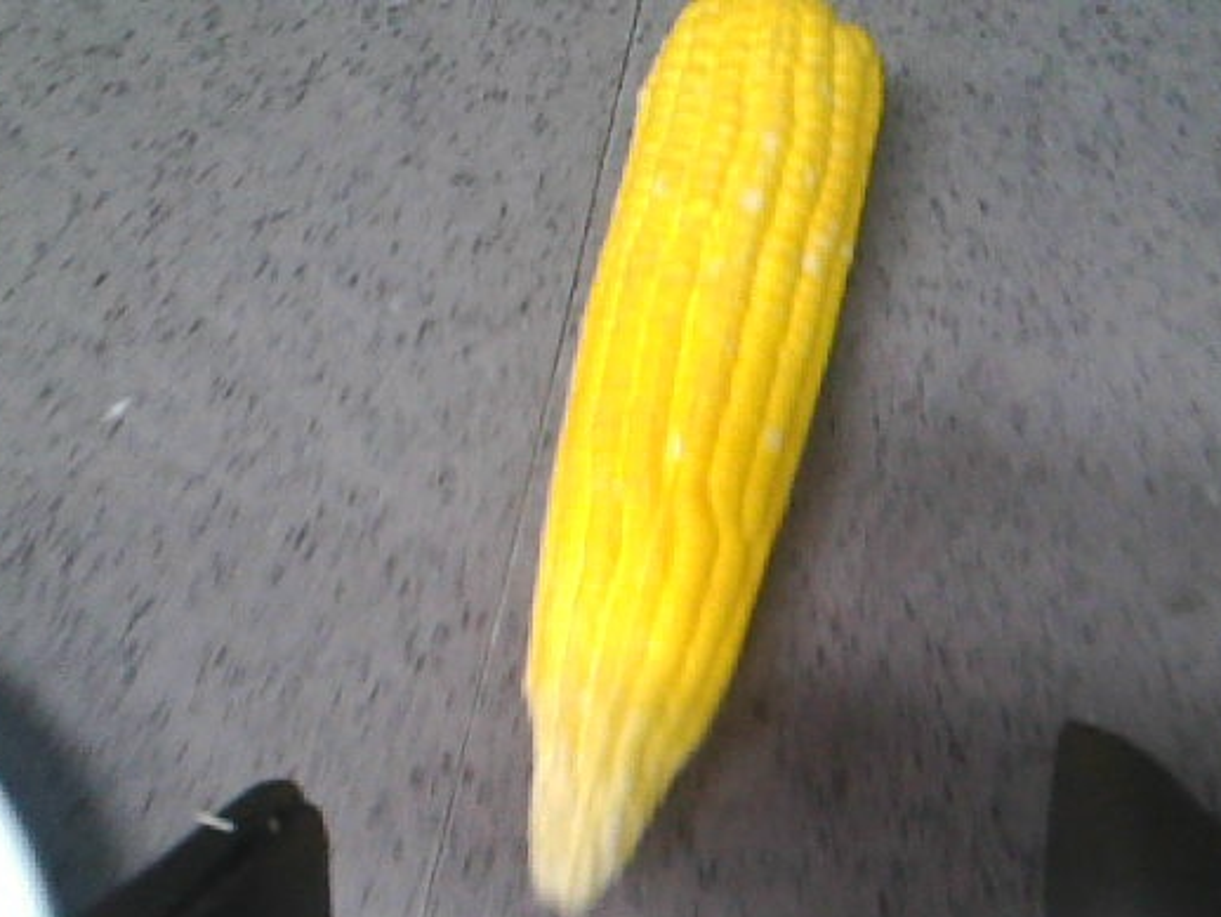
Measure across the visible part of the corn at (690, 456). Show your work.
Actual size ≈ 4.5 cm
Endpoints: (564, 425), (790, 482)
Size in the image = √((790 - 564)² + (482 - 425)²) = 233 px
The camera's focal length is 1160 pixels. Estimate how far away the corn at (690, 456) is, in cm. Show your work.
Distance from the camera = focal length · actual size / size in the image = 1160 · 4.5 / 233 = 22.4 cm
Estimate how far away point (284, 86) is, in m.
0.282
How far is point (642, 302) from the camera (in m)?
0.222
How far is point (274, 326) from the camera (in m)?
0.266
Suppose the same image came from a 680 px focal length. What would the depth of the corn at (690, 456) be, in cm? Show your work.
Distance from the camera = focal length · actual size / size in the image = 680 · 4.5 / 233 = 13.1 cm
